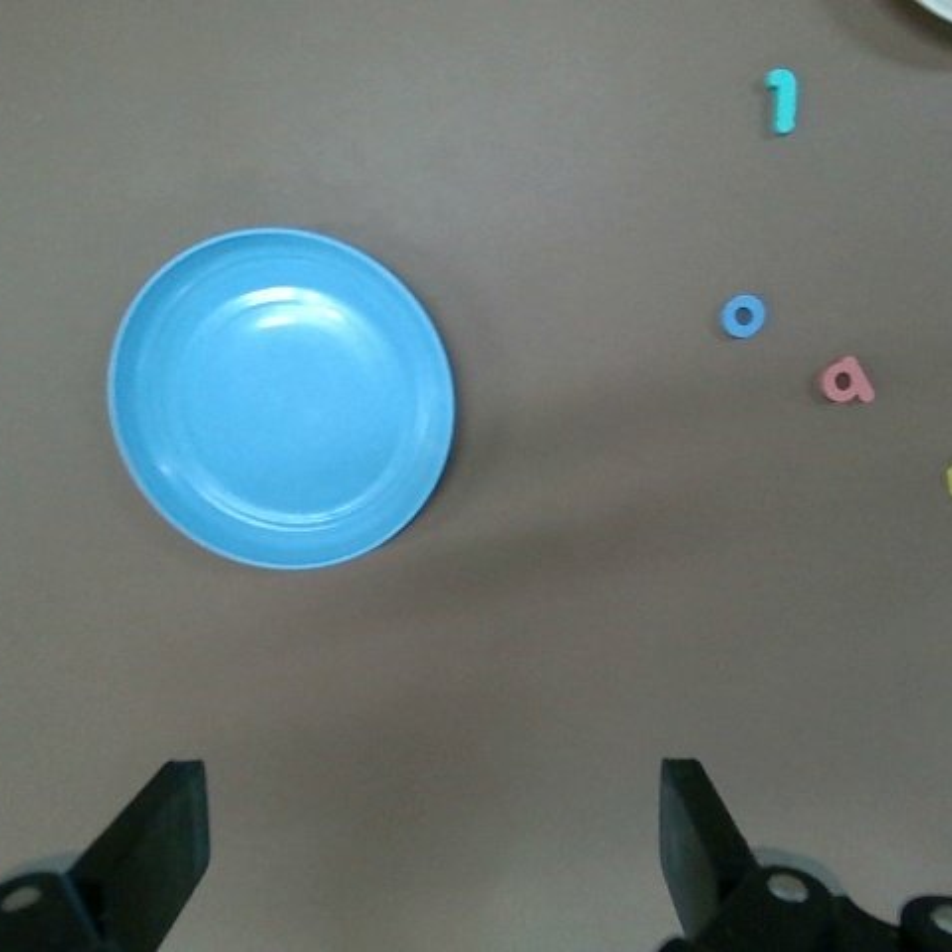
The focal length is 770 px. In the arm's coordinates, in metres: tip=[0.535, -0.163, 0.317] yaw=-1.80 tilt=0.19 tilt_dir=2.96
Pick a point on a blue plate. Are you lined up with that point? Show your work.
Blue plate: at (282, 397)
Spot straight below the gripper: (461, 443)
Error right in the image: about -0.106 m
Error up in the image: about 0.032 m
Image right, in the arm's axes = (cos(yaw), sin(yaw)) = (cos(-1.80), sin(-1.80)) = (-0.227, -0.974)
Image up, in the arm's axes = (-sin(yaw), cos(yaw)) = (0.974, -0.227)
Move = error right * image right + error up * image up = -0.106 * (-0.227, -0.974) + 0.032 * (0.974, -0.227) = (0.055, 0.096) m
New position = tip + move = (0.535, -0.163) + (0.055, 0.096) = (0.590, -0.067) m
Length of the move = sqrt(0.055^2 + 0.096^2) = 0.111 m
Lined up (within 0.02 m)? 0.111 >= 0.02, so no
